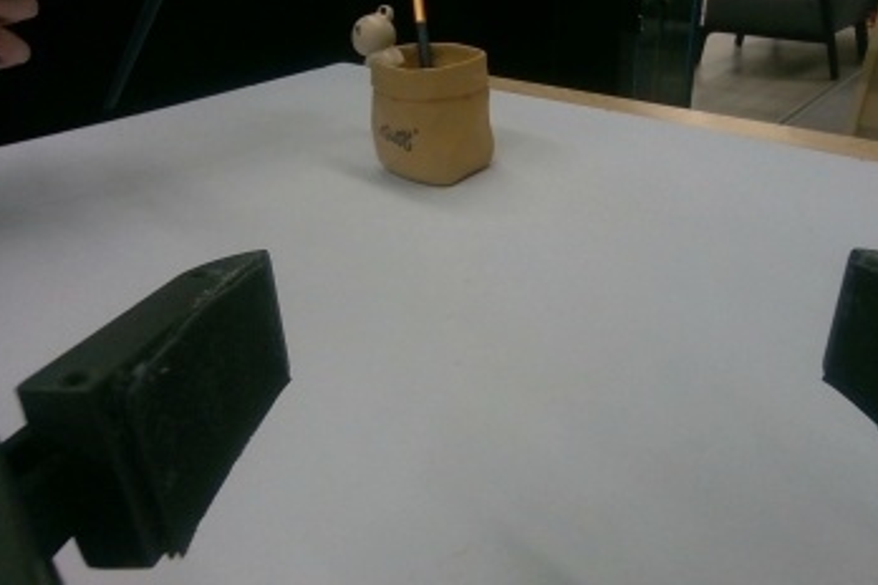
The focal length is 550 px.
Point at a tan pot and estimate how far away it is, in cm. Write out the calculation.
Position in the image: (432, 137)
Edges: (371, 119), (487, 110)
Size in the image = sqrt((487 - 371)^2 + (119 - 110)^2) = 116 px
True size: about 7.7 cm
Distance = focal length * true size / size in the image = 550 * 7.7 / 116 = 36.5 cm
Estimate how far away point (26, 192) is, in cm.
39.7
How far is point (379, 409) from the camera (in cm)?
20.7
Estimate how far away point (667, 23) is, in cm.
188.2
